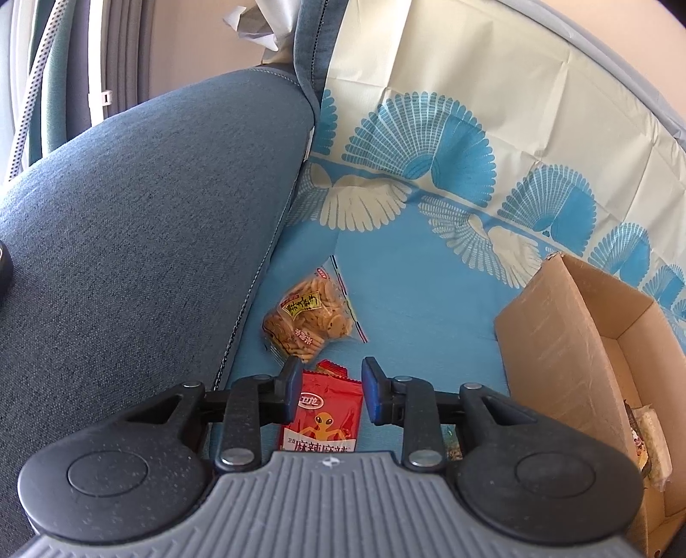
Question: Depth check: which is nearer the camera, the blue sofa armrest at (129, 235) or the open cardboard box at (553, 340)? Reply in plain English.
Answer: Between the blue sofa armrest at (129, 235) and the open cardboard box at (553, 340), the lens is nearest to the blue sofa armrest.

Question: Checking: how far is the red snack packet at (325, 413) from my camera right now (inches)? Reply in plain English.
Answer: In camera coordinates, the red snack packet at (325, 413) has a depth of 9.1 in.

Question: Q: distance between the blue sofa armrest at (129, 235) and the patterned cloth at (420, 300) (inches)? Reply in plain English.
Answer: The estimated distance from the patterned cloth at (420, 300) to the blue sofa armrest at (129, 235) is 12.5 in.

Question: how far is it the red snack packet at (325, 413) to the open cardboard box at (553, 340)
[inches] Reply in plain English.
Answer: The straight-line distance between the red snack packet at (325, 413) and the open cardboard box at (553, 340) is 9.0 in.

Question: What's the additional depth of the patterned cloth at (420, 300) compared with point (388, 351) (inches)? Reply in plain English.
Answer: Subtracting the depth of point (388, 351) from that of the patterned cloth at (420, 300) gives 2.4 in.

